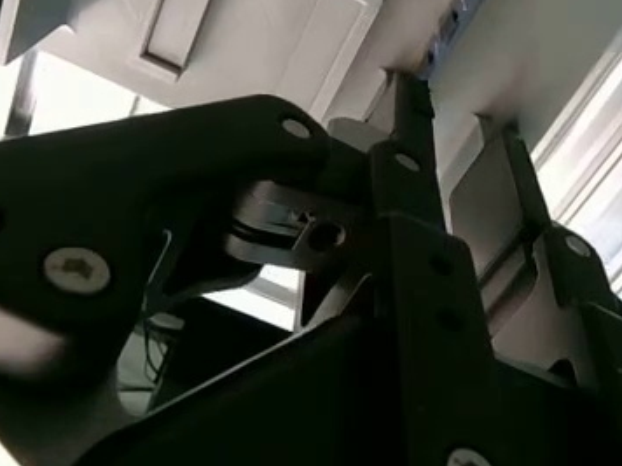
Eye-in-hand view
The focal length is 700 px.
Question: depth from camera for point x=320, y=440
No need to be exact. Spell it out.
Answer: Seventy-two millimetres

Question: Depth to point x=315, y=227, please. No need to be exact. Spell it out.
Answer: One hundred fourteen millimetres

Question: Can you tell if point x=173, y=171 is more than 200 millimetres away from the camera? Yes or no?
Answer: No

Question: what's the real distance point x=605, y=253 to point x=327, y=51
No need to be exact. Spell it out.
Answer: One hundred forty millimetres

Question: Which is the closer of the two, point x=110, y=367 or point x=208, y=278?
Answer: Point x=110, y=367

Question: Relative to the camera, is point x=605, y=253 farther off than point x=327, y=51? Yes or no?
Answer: Yes

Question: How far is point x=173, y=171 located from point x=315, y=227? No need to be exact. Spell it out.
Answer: Twenty-eight millimetres

